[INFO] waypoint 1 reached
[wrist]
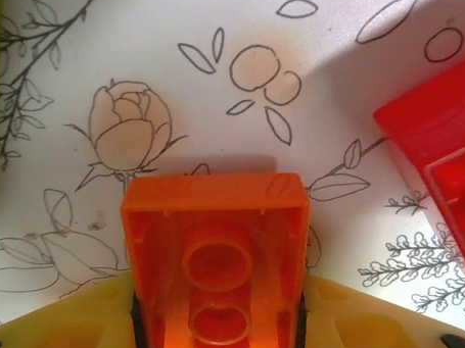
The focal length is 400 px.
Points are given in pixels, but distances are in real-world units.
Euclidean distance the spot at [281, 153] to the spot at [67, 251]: 2 in.
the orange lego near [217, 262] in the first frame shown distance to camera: 3 in.
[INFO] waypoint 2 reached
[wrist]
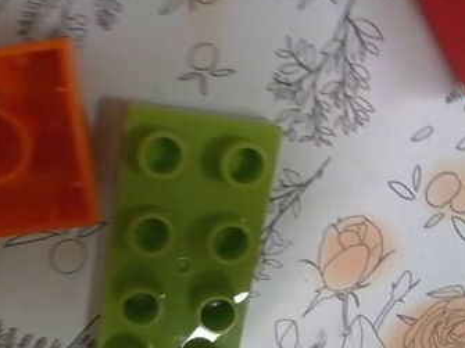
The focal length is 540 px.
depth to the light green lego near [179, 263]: 4 in.
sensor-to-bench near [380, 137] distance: 5 in.
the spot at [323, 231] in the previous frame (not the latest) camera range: 3 in.
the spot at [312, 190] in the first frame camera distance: 3 in.
